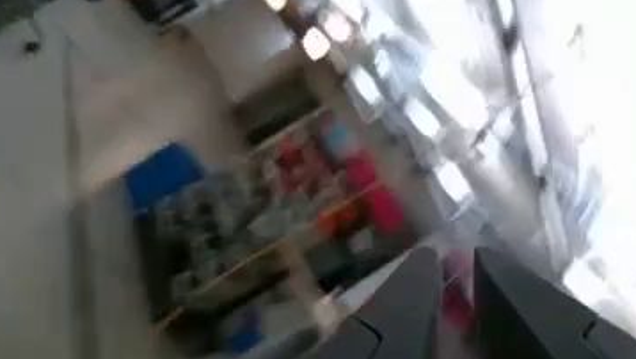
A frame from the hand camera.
Which is farther from the spot the photo was taken from, the spot at column 501, row 183 or the spot at column 526, row 89?
=> the spot at column 501, row 183
I need to know: is the spot at column 7, row 137 nearer the camera than the spot at column 336, row 352 is?
=> no
Camera-to-spot at column 372, row 214 range?
=> 3.16 m
Work out how far the spot at column 494, row 91 is from the camera's viewpoint.
=> 3.41 m
